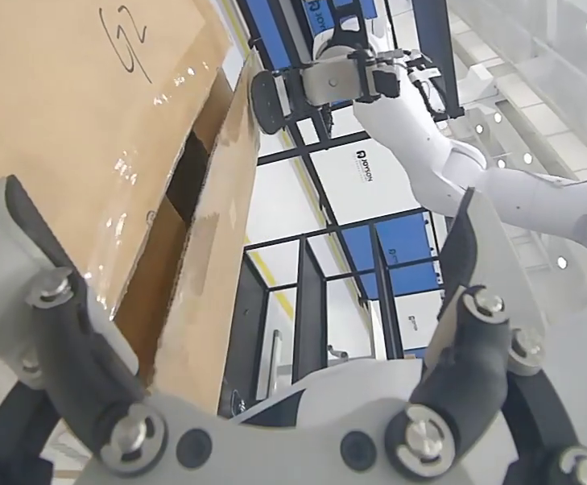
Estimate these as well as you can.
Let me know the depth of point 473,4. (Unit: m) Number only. 5.061
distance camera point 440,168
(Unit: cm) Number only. 57.1
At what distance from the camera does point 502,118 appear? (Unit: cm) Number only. 532.8
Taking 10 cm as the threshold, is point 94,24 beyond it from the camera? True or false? True
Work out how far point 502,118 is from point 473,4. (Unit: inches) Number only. 66.4
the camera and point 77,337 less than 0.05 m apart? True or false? False
